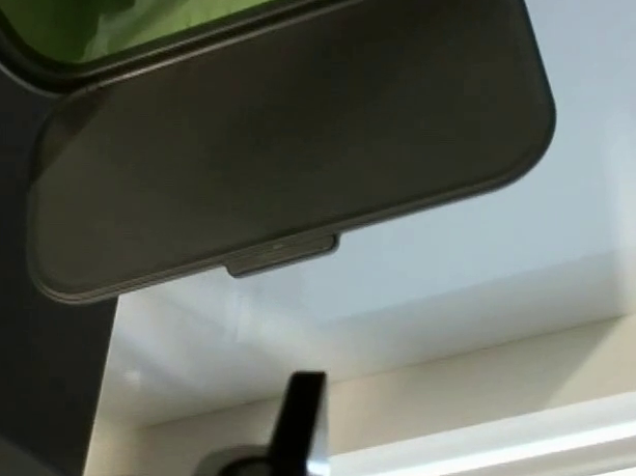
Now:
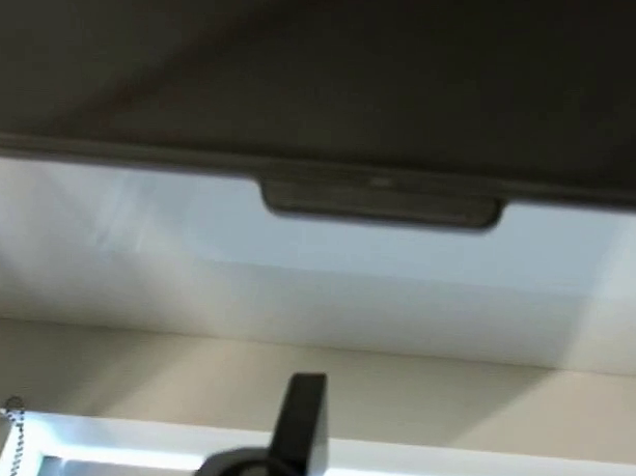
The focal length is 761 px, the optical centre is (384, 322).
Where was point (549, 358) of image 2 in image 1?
[610, 309]
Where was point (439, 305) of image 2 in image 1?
[498, 297]
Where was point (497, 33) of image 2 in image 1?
[316, 154]
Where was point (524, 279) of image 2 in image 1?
[554, 253]
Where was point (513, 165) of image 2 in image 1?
[335, 215]
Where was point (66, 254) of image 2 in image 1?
[208, 355]
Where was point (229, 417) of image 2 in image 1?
[364, 440]
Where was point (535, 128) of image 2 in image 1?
[342, 193]
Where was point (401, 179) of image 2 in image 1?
[287, 241]
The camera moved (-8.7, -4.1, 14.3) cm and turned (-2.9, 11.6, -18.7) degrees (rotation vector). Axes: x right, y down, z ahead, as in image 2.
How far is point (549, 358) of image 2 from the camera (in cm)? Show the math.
In image 1: (610, 309)
Lens distortion: small
With the camera's turn undone = (610, 309) rotated by (2.9, -11.6, 18.7) degrees = (451, 318)
Shift in x = 451 - 549 = -98 px
Pixels from centre = 451 - 384 = 67 px
Depth = (focal length * move right - pixels from centre * move ahead) / shift = (761 * (-8.7) - 67 * 14.3) / (-98) = (-6620.7 - 958.1) / (-98) = -7578.8 / (-98) = 77.3 cm
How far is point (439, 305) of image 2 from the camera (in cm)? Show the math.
In image 1: (498, 297)
Lens distortion: small
With the camera's turn undone = (498, 297) rotated by (2.9, -11.6, 18.7) degrees = (354, 272)
Shift in x = 354 - 439 = -85 px
Pixels from centre = 354 - 384 = -30 px
Depth = (focal length * move right - pixels from centre * move ahead) / shift = (761 * (-8.7) - (-30) * 14.3) / (-85) = (-6620.7 - (-429)) / (-85) = -6191.7 / (-85) = 72.8 cm
